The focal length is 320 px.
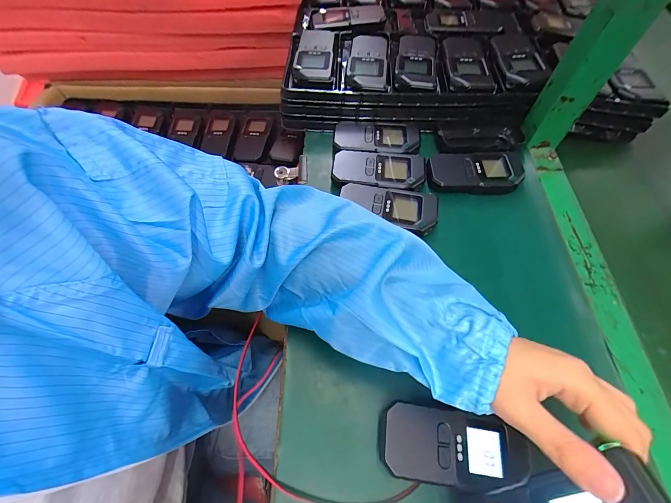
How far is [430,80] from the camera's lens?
432 mm

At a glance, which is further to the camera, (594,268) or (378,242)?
(594,268)

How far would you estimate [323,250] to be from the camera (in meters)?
0.293

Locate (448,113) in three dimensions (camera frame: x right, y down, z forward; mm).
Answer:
(152, -188, 438)

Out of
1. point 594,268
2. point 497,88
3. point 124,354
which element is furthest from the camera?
point 497,88

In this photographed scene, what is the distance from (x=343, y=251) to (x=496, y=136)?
308 millimetres

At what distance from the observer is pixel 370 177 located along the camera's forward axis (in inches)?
15.77

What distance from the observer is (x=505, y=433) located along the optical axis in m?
0.266

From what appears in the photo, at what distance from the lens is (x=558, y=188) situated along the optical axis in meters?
0.411

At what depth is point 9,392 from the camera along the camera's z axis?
0.163m

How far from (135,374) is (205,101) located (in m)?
0.561

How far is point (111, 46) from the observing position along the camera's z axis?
22.31 inches

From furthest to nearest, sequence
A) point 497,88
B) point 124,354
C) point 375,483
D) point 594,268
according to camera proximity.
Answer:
point 497,88
point 594,268
point 375,483
point 124,354

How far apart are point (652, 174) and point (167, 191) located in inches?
32.67

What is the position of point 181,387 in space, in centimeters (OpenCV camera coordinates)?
(-14.5, 12.8, 29.7)

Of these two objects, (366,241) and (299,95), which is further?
(299,95)

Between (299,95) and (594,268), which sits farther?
(299,95)

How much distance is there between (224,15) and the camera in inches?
20.35

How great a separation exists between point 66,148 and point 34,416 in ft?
0.526

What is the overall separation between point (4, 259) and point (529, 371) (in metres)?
0.304

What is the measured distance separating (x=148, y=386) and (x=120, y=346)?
62 mm

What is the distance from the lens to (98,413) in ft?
0.703

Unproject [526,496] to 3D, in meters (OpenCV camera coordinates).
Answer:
(0.118, 0.152, 0.204)
